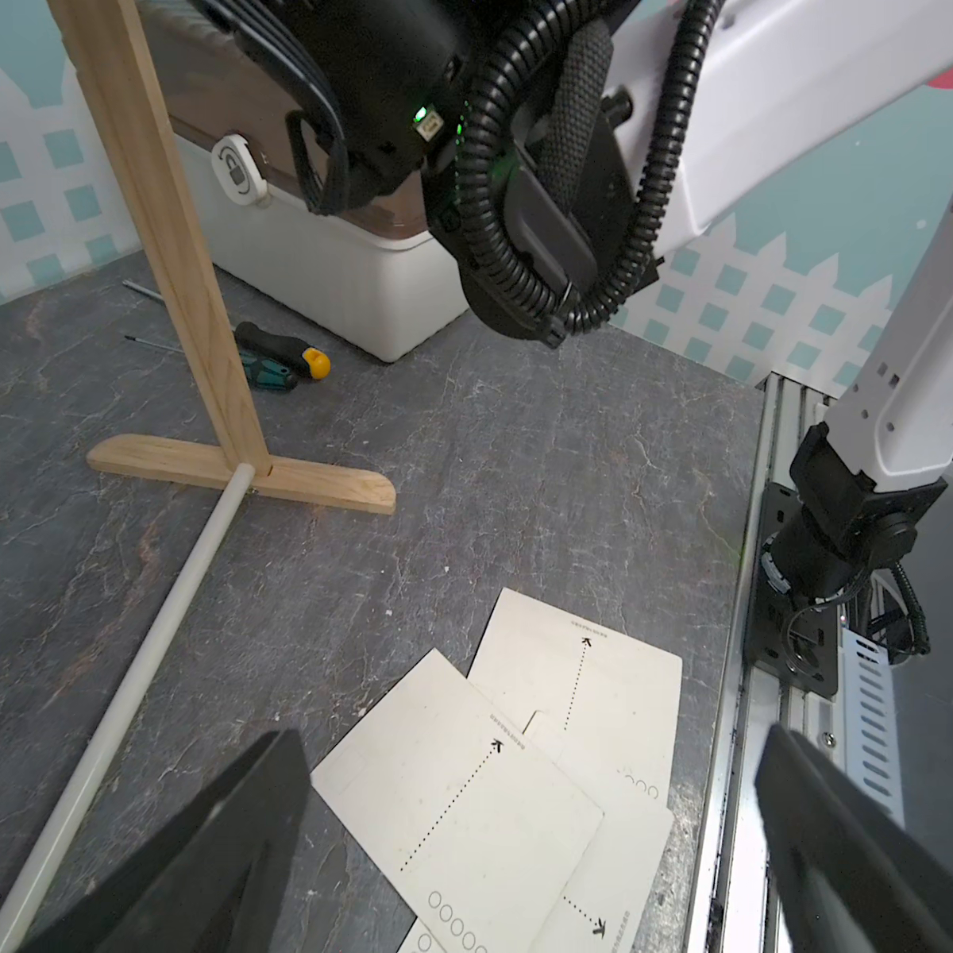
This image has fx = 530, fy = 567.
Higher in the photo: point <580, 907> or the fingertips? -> the fingertips
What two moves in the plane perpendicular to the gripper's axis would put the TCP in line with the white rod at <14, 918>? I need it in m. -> left: 0.225m and down: 0.185m
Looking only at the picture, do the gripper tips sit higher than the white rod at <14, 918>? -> yes
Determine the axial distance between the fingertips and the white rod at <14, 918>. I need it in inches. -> roughly 2.4in
